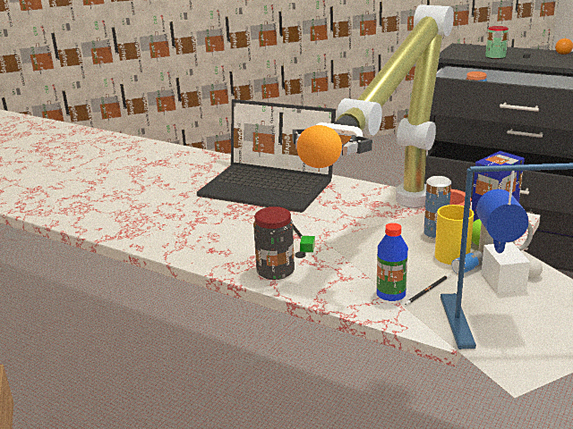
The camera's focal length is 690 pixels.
<question>Say the depth of the can at <435, 202>. (in m) Tell me briefly.</question>
<answer>Roughly 1.49 meters.</answer>
<question>Please report how much more distance separates the camera from the laptop at <269, 157> than from the mug at <451, 232>. (in m) Tell me briefly.</question>
<answer>About 0.49 meters.</answer>
<question>Check whether the distance from the camera to the battery at <470, 262> exceeds 0.9 meters. Return a boolean.</question>
<answer>True</answer>
<question>What depth would a depth sensor at the camera report for the point at <264, 44>? (in m) Tell me briefly.</question>
<answer>Approximately 3.76 meters.</answer>
